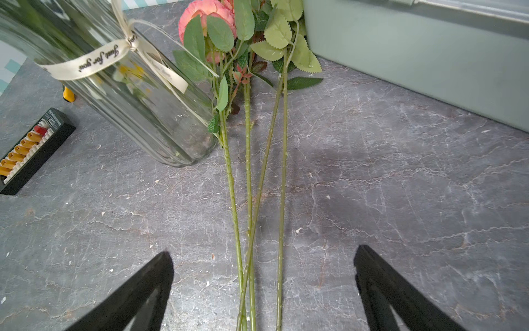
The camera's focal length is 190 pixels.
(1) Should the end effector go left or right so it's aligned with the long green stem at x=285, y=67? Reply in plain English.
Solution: The answer is right.
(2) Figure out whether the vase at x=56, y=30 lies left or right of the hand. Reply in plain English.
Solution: The answer is left.
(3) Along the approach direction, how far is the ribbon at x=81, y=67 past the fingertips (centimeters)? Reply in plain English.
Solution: That'd be 8.9 centimetres.
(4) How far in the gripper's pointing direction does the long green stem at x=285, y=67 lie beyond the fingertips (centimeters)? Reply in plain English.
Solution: 22.2 centimetres forward.
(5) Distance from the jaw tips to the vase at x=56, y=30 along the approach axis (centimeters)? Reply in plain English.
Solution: The vase at x=56, y=30: 8.0 centimetres.
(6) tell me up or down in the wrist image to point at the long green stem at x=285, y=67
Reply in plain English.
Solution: Move the hand up.
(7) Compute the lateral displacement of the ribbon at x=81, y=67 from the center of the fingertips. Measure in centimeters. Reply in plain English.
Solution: About 13.5 centimetres left, I think.
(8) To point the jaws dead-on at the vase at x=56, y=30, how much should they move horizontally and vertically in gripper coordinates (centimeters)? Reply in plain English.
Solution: Shift 13.5 centimetres left and 10.5 centimetres up.
